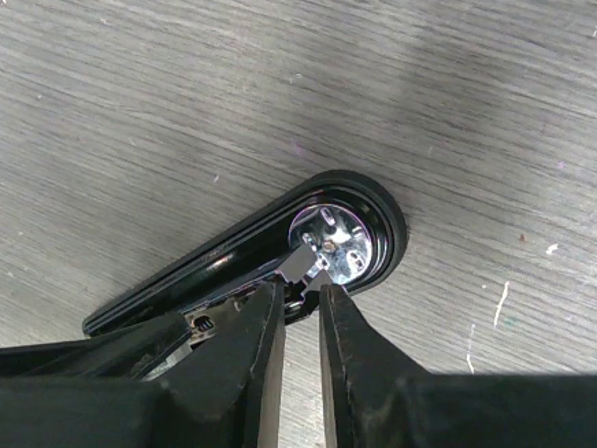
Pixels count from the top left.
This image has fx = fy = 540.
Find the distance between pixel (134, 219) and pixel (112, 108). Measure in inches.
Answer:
My estimate is 1.7 inches.
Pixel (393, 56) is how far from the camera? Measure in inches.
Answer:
Roughly 6.1 inches from the viewpoint.
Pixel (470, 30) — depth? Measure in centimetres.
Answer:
About 14.5 centimetres.
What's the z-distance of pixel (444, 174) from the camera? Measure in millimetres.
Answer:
Around 163 millimetres.
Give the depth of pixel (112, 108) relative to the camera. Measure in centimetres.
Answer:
Approximately 20.0 centimetres.
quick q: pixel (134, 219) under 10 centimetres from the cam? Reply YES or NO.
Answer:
NO.
